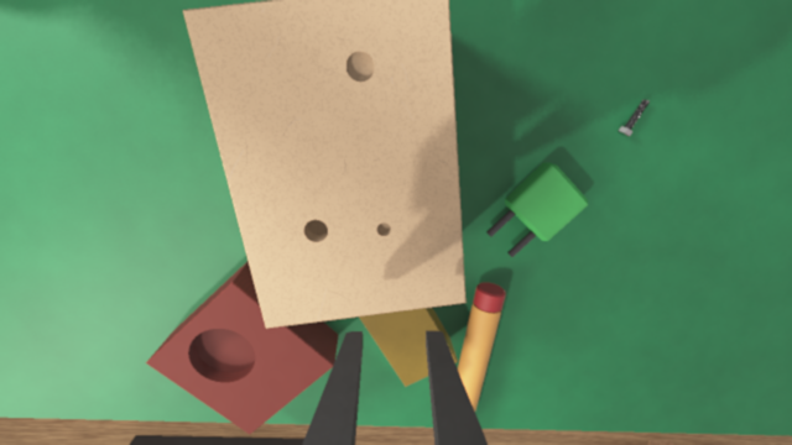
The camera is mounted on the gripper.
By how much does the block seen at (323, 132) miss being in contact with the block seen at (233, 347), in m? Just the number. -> 0.014
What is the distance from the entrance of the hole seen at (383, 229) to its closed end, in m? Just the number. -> 0.004
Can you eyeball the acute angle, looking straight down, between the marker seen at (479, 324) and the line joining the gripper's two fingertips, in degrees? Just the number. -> 82
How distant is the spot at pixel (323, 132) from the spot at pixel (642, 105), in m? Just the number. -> 0.173
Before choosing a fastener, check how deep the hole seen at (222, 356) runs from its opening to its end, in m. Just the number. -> 0.009
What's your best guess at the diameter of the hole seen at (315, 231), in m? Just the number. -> 0.010
